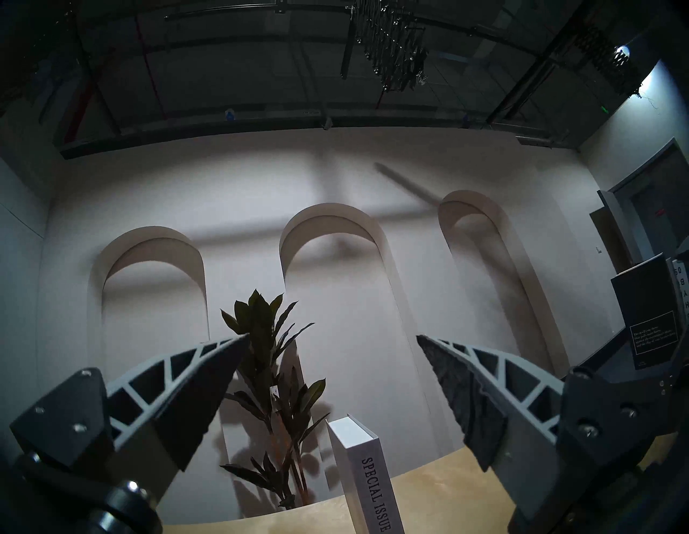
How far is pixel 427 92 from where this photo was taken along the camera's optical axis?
407.5 cm

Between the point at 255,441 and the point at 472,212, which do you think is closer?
the point at 255,441

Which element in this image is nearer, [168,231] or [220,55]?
[168,231]

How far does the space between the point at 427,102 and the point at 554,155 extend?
222.2 cm

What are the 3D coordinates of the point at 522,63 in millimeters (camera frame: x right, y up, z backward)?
(3254, 3543, -3701)

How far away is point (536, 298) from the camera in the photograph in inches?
82.92

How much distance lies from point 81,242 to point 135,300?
22.10 inches

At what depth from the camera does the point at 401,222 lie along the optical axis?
2.032m

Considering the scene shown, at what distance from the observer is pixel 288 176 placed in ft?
6.577

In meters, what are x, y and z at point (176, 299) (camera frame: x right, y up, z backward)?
(-1.095, -0.234, -1.693)

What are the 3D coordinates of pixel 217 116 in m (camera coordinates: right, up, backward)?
(-1.022, 1.258, -2.067)

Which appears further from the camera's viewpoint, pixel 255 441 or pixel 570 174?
pixel 570 174

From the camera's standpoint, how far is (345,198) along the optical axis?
2.023 meters

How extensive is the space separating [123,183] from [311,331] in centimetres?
178.3

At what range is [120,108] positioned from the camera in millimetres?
2959

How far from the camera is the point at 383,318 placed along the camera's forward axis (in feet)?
6.269

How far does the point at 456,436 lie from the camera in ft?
4.963

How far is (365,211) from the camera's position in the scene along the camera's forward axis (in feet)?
6.586

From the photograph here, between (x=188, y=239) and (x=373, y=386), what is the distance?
159.4 cm

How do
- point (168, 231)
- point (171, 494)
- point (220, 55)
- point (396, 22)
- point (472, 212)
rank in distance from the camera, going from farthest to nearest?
point (220, 55)
point (472, 212)
point (168, 231)
point (171, 494)
point (396, 22)

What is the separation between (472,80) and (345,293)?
15.315ft

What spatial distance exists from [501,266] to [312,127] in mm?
2131

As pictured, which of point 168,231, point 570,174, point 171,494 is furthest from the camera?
point 570,174
